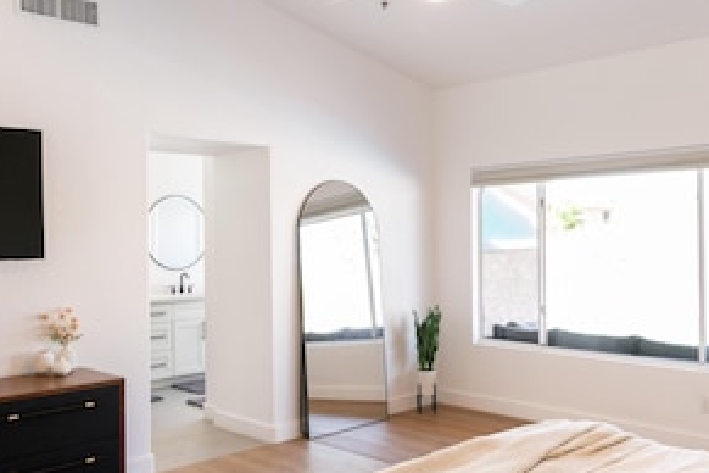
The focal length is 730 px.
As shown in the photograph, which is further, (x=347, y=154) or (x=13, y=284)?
(x=347, y=154)

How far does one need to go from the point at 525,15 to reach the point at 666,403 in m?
2.80

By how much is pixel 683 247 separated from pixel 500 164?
61.0 inches

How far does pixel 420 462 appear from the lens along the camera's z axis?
2.47m

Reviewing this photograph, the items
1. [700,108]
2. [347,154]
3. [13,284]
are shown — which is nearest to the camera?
[13,284]

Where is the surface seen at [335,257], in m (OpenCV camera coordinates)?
(-0.15, 0.16, 5.63)

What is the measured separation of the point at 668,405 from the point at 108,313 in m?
3.75

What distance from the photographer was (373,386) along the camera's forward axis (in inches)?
233

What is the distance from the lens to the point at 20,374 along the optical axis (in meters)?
3.98

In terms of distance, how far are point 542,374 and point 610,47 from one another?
98.0 inches

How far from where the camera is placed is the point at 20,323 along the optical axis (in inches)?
158

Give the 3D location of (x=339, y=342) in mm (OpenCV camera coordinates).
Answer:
(-113, 827, 5688)

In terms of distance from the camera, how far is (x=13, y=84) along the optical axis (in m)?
4.02

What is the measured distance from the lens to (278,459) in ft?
16.0

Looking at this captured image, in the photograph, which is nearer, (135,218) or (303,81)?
(135,218)

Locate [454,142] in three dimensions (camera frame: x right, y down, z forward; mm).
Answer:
(868, -813, 6322)

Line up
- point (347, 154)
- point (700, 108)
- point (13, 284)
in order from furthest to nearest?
point (347, 154)
point (700, 108)
point (13, 284)

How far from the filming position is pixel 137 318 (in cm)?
450

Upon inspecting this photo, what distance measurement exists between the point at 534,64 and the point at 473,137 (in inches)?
32.9

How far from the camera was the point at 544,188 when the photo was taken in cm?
589

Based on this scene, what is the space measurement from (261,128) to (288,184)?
46cm

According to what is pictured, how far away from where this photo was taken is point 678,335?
5.15 meters

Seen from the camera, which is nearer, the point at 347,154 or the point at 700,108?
the point at 700,108
